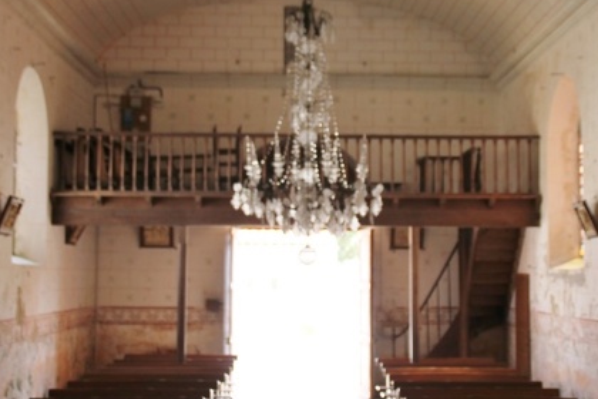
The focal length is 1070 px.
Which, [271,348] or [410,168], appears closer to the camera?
[410,168]

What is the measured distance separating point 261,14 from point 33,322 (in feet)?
25.5

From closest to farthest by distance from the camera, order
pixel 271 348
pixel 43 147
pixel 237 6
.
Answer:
pixel 43 147 < pixel 237 6 < pixel 271 348

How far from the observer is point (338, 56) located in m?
20.5

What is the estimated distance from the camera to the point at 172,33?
66.7ft

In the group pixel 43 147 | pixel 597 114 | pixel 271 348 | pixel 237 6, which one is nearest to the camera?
pixel 597 114

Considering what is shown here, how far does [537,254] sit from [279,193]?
6.01 m

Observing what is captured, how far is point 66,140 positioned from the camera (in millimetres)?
16631

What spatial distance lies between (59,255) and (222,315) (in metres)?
4.52

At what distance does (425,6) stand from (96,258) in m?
7.79

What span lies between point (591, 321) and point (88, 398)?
6417 millimetres

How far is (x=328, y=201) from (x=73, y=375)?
331 inches

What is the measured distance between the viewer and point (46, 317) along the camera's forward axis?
16.4 metres

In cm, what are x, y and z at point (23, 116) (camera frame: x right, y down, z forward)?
(-412, -125, 1621)

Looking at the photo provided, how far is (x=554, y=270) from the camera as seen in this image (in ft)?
51.5

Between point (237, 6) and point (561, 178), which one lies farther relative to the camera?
point (237, 6)

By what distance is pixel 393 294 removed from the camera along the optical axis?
20.8 m

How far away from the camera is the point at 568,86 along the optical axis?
619 inches

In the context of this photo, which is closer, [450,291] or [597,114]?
[597,114]

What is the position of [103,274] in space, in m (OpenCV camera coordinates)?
(-3.72, 1.42, 20.60)

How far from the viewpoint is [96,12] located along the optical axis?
17807 millimetres

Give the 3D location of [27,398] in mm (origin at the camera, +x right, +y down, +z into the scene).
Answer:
(-3756, 2752, 15103)

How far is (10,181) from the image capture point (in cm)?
1454
